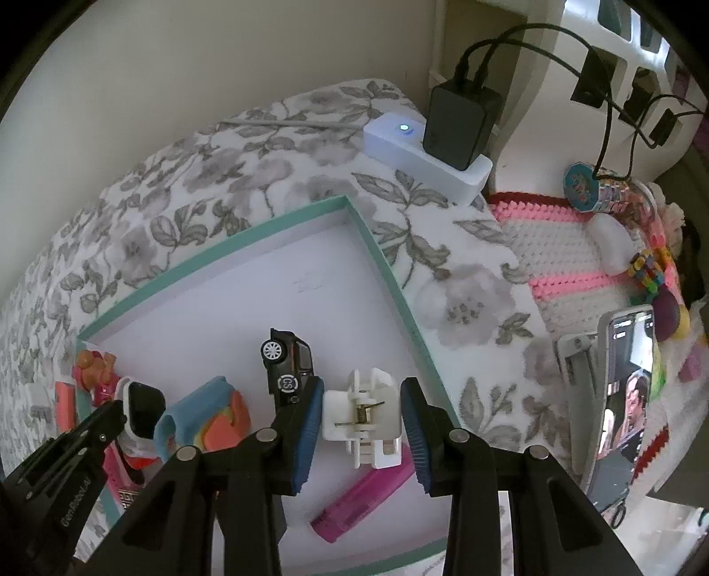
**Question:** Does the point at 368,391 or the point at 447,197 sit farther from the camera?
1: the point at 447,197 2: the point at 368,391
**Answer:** 1

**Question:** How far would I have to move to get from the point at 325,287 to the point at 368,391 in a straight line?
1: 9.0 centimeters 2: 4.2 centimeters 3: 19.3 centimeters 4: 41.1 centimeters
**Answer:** 1

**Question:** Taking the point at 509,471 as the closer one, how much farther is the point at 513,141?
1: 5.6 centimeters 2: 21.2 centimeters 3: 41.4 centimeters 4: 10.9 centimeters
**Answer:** 4

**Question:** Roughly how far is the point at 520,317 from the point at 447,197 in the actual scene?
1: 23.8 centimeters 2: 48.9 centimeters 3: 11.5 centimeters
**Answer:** 3

